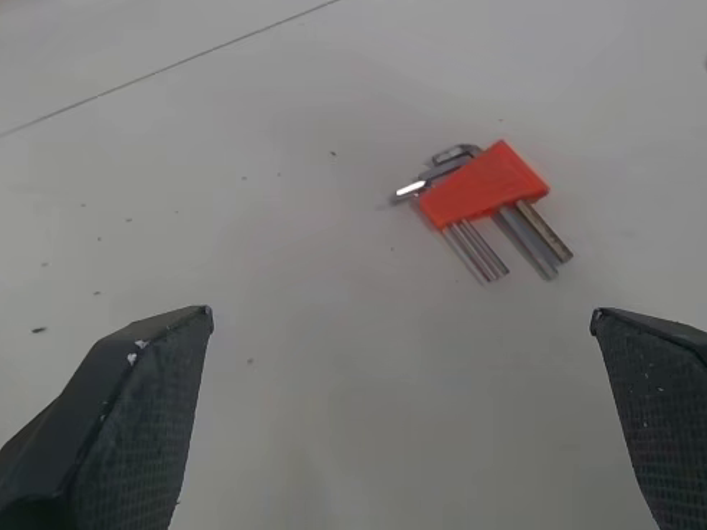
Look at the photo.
In three-dimensional space, how far apart are pixel (112, 236) and pixel (618, 402), in inches?

6.7

In three-dimensional space, how far apart are pixel (549, 256) and pixel (492, 203), in inches?

1.2

In three-dimensional space, how far apart are pixel (112, 372) and pixel (696, 529), in inches?

3.0

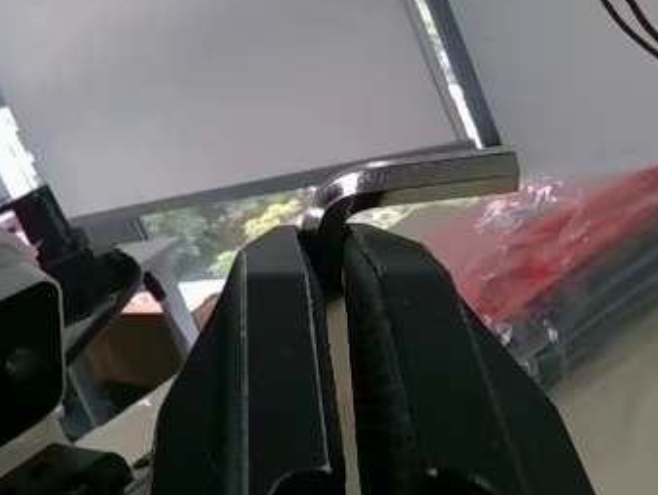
In three-dimensional space, how far apart are pixel (311, 311) and pixel (35, 466), in inches?

5.3

In three-dimensional space, how far apart are pixel (278, 317) and pixel (435, 61), in inches?

44.2

In three-dimensional space, how far apart are pixel (0, 474) and pixel (563, 241), in inches?

16.2

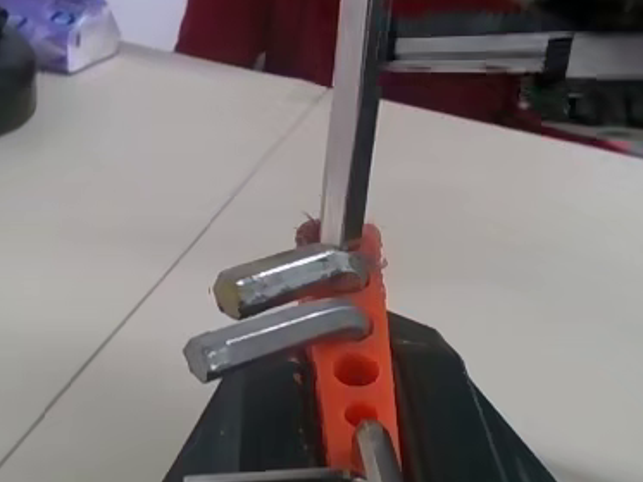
In three-dimensional space, how far apart are pixel (609, 126) and pixel (452, 398), in inches?

2.9

In three-dimensional space, how far apart are pixel (319, 259) and pixel (440, 346), in inches?

0.7

In three-dimensional space, how far apart are pixel (133, 54) and pixel (14, 66), in inches?

9.1

